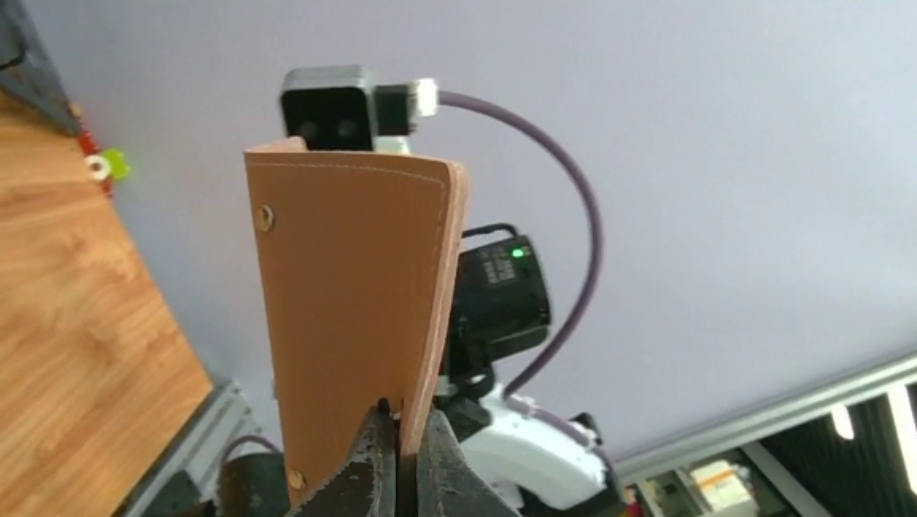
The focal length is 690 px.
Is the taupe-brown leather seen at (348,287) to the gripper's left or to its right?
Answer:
Left
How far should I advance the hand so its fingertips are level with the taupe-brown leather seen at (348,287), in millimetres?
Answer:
Roughly 22 mm
